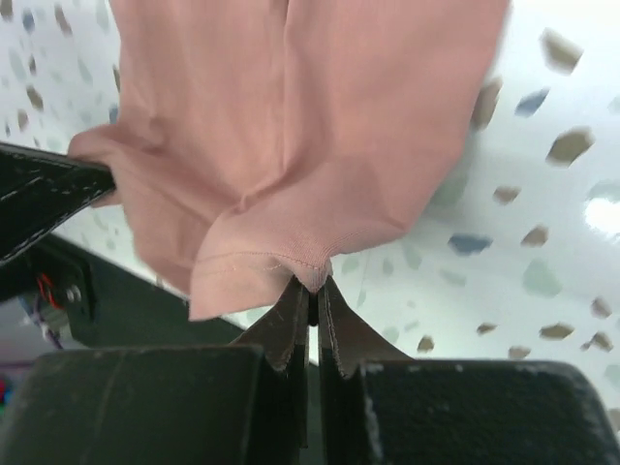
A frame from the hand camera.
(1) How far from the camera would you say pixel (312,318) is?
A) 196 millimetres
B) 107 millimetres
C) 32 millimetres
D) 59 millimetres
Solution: B
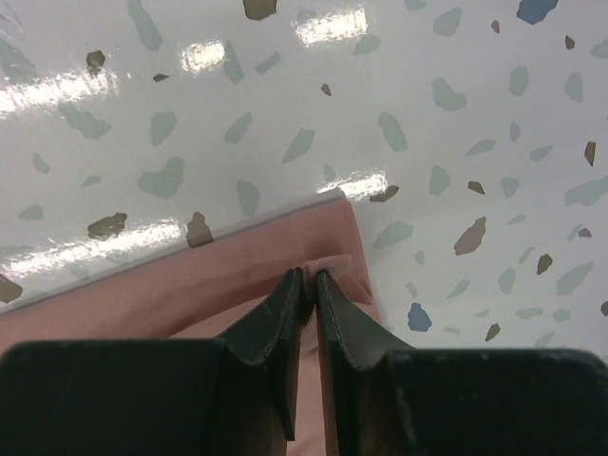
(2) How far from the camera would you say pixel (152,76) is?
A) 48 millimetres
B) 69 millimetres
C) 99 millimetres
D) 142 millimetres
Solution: D
